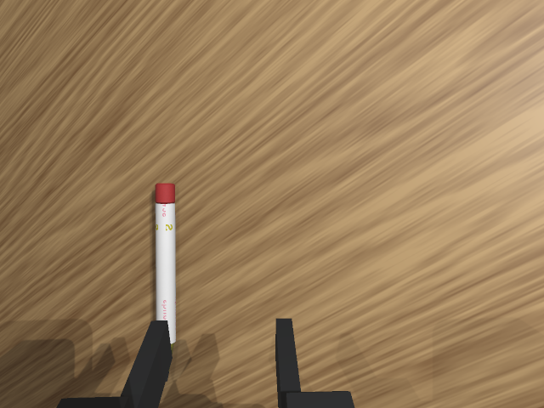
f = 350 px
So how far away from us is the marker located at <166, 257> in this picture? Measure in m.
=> 0.212 meters
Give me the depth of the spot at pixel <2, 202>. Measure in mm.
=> 285 millimeters
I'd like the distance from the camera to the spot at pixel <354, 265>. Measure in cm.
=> 18.0 centimeters
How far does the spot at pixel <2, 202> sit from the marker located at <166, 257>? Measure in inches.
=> 6.8 inches
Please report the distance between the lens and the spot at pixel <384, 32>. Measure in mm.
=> 171 millimeters
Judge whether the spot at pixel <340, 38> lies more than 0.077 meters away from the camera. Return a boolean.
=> true
